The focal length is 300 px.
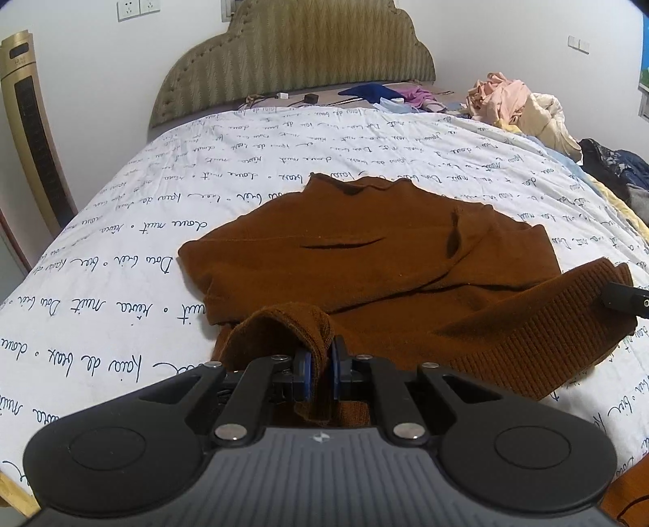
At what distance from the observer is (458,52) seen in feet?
5.878

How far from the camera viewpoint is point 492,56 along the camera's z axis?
1.607 meters

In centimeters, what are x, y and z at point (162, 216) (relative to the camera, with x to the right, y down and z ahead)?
(-21.9, -7.4, 37.8)

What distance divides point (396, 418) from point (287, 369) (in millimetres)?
51

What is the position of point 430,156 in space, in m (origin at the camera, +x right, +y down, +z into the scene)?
(0.236, -0.241, 0.585)

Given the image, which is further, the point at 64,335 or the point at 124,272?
the point at 124,272

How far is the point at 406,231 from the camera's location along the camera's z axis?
1.220 feet

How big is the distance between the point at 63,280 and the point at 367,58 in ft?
6.181

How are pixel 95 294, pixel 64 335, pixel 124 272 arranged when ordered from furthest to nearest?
pixel 124 272 → pixel 95 294 → pixel 64 335

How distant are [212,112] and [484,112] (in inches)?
45.30

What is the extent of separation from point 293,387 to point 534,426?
76 mm

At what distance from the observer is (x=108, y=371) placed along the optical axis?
0.215m

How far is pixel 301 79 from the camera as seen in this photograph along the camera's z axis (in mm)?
1323

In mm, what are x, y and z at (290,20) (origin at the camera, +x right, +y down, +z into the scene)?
(-141, -1183, 1071)

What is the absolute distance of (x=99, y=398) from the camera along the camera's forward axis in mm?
195

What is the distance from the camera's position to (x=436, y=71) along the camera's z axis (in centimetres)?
206.4

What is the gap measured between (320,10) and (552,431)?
1731 mm

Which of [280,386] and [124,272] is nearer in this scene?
[280,386]

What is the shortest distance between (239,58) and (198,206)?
1.069 meters

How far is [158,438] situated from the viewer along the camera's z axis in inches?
2.07

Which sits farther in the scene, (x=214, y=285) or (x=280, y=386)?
(x=214, y=285)

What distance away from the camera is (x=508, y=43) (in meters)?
1.447

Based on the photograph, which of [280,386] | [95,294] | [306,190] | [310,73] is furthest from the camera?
[310,73]
